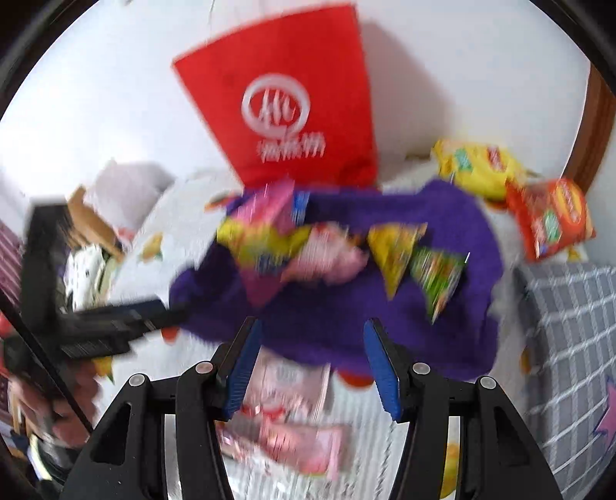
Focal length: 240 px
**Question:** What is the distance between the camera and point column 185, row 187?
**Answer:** 489 millimetres

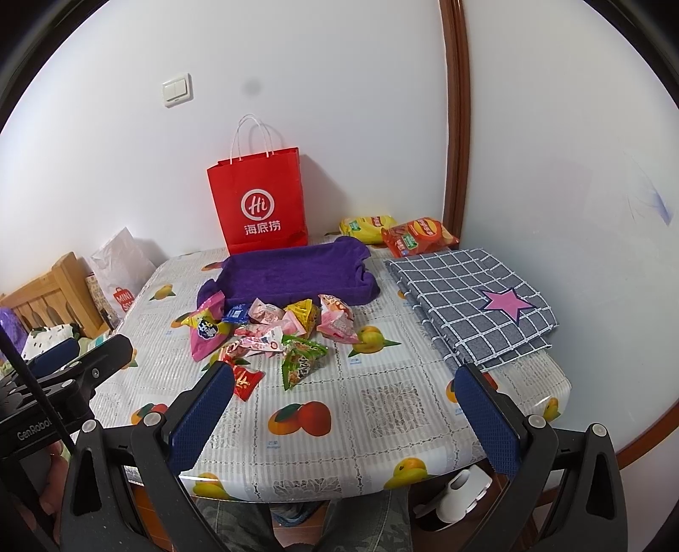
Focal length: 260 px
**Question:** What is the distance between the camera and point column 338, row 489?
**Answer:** 237 millimetres

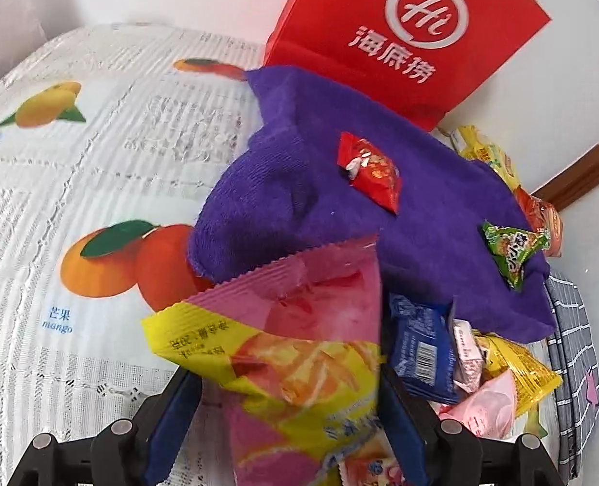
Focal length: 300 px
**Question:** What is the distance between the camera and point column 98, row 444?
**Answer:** 51 millimetres

